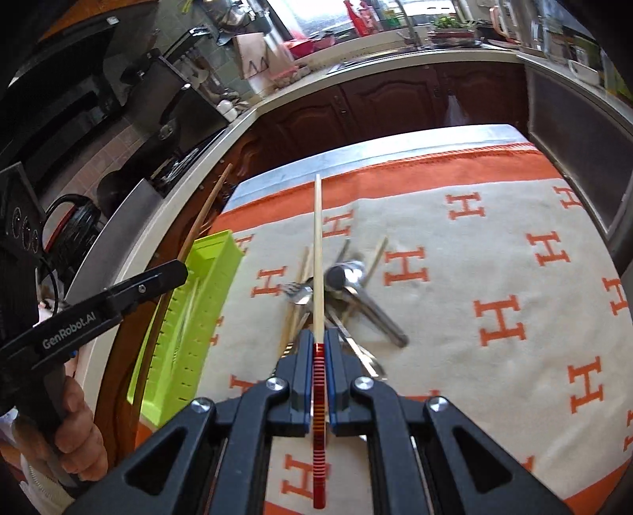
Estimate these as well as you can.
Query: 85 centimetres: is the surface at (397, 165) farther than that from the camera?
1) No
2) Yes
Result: 1
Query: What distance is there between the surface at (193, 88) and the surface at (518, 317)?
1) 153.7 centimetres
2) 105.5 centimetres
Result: 2
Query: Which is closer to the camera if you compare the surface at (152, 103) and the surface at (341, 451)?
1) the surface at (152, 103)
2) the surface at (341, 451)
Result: 2
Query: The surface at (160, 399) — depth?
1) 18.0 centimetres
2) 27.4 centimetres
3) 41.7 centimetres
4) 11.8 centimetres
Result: 2
